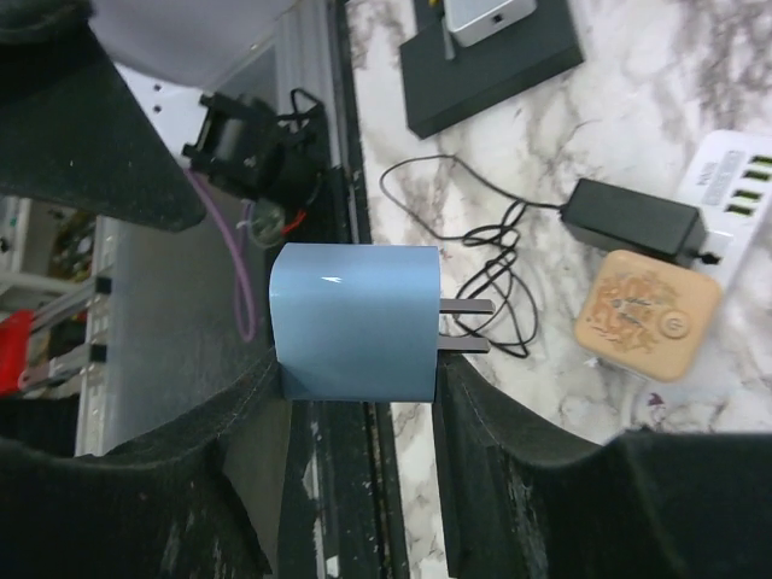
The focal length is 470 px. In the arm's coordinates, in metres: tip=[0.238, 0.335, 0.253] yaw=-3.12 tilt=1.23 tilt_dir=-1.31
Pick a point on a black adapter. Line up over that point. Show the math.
Black adapter: pixel (609, 217)
Where the gripper would land: (371, 354)
Gap right in the image ≈ 0.055 m
Gap up in the image ≈ 0.095 m
Image right, in the arm's axes = (cos(yaw), sin(yaw)) = (cos(-3.12), sin(-3.12)) = (-1.000, -0.022)
Image up, in the arm's axes = (-sin(yaw), cos(yaw)) = (0.022, -1.000)
Move = gap right × image right + gap up × image up = 0.055 × (-1.000, -0.022) + 0.095 × (0.022, -1.000) = (-0.053, -0.096) m
New position = tip + move = (0.238, 0.335) + (-0.053, -0.096) = (0.185, 0.239) m
Length of the move = √((-0.053)² + (-0.096)²) = 0.110 m
Lined up already (within 0.02 m)? 0.110 ≥ 0.02, so no
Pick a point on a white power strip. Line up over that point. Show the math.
White power strip: pixel (727, 180)
Where the gripper would land: (371, 354)
Gap right in the image ≈ 0.118 m
Gap up in the image ≈ 0.118 m
Image right, in the arm's axes = (cos(yaw), sin(yaw)) = (cos(-3.12), sin(-3.12)) = (-1.000, -0.022)
Image up, in the arm's axes = (-sin(yaw), cos(yaw)) = (0.022, -1.000)
Move = gap right × image right + gap up × image up = 0.118 × (-1.000, -0.022) + 0.118 × (0.022, -1.000) = (-0.115, -0.121) m
New position = tip + move = (0.238, 0.335) + (-0.115, -0.121) = (0.123, 0.214) m
Length of the move = √((-0.115)² + (-0.121)²) = 0.167 m
Lined up already (within 0.02 m)? 0.167 ≥ 0.02, so no
